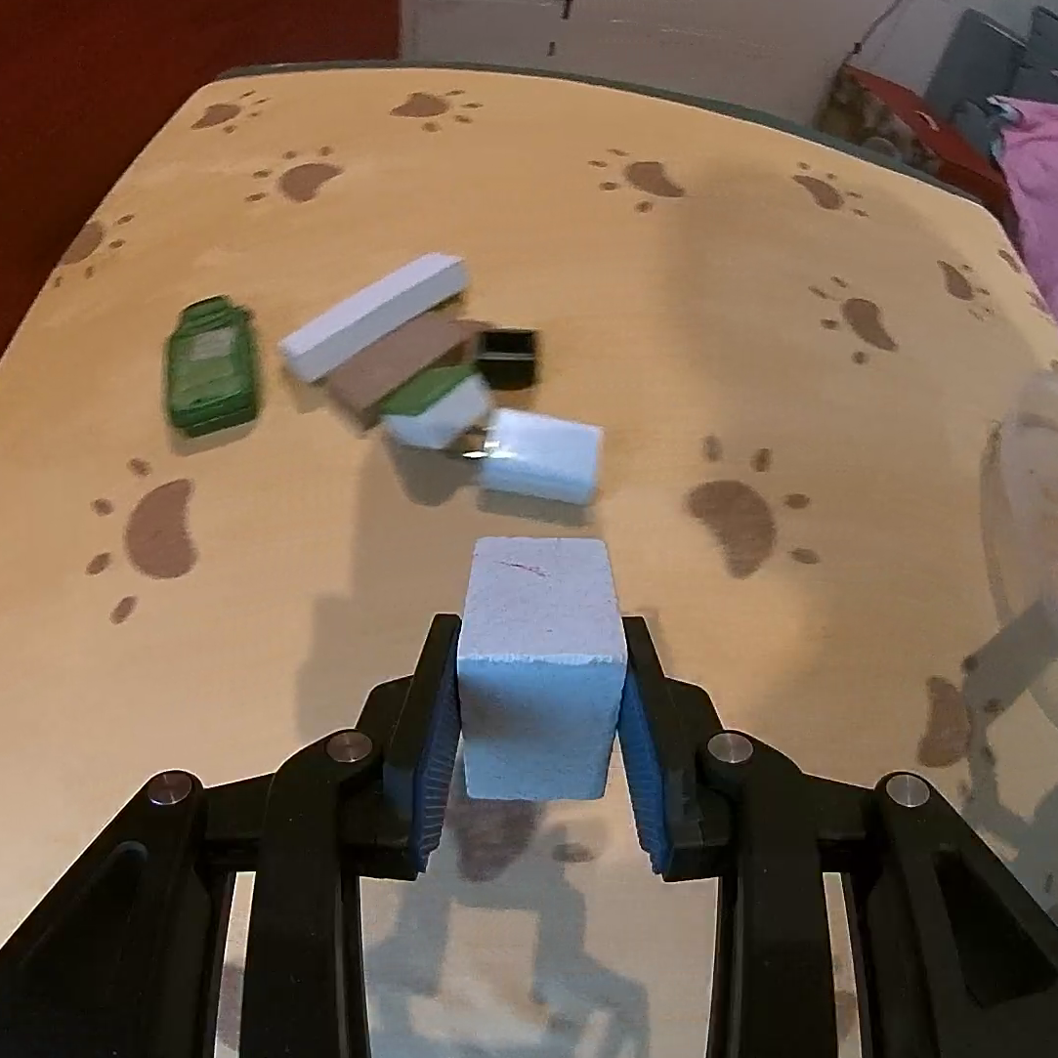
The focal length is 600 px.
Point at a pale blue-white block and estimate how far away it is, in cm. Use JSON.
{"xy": [539, 655], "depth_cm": 9.8}
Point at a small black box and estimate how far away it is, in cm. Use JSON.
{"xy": [510, 358], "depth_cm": 24.5}
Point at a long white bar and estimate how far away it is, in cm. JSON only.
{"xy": [373, 314], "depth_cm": 24.6}
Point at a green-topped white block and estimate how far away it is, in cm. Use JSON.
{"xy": [437, 406], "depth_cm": 21.4}
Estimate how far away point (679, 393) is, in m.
0.27
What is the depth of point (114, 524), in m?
0.21
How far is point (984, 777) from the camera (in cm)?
20.1
